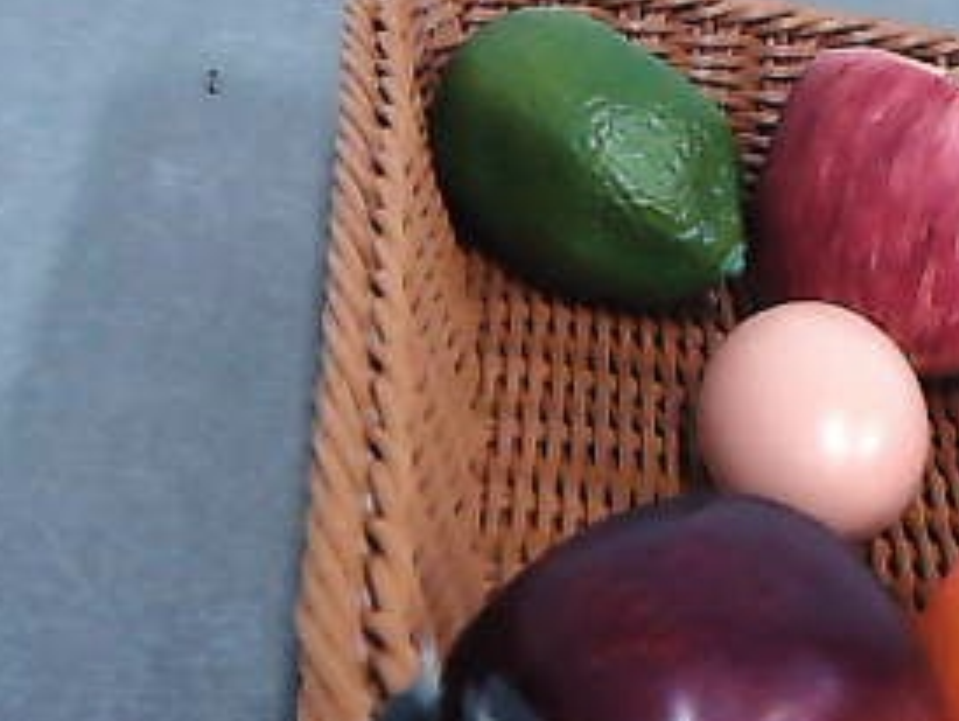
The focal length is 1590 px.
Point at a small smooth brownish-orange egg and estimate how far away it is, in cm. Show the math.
Location: (810, 404)
Edge pixels: (710, 368), (924, 454)
Span in pixels = √((924 − 710)² + (454 − 368)²) = 231 px
True span ≈ 4.3 cm
Distance from the camera = focal length × true span / span in pixels = 1590 × 4.3 / 231 = 29.6 cm
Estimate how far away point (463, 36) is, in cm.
39.6
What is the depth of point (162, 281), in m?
0.372
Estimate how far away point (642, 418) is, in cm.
34.4
